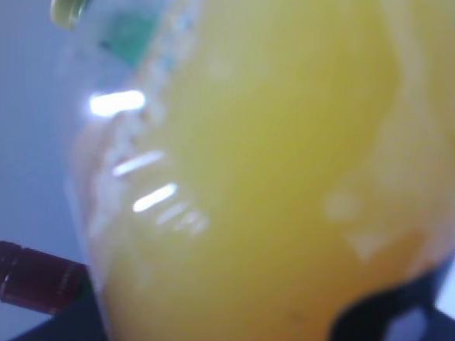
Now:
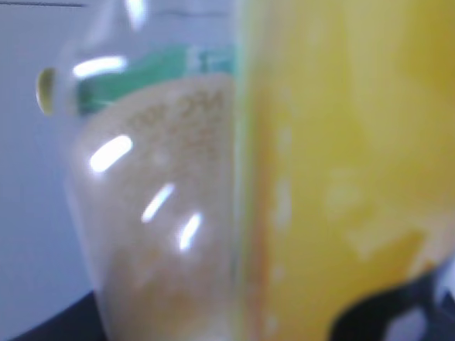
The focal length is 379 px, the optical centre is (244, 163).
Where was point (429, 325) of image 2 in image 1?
on the gripper
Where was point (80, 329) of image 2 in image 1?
on the gripper
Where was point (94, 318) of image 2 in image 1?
on the gripper
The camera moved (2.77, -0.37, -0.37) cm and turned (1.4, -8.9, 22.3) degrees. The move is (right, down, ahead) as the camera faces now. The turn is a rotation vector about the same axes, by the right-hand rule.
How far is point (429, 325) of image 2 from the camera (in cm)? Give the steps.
Match in image 1: it moves with the camera, so can't triangulate
Estimated depth ≈ 7.3 cm
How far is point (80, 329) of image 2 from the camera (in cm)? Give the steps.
Match in image 1: it moves with the camera, so can't triangulate
Estimated depth ≈ 6.9 cm
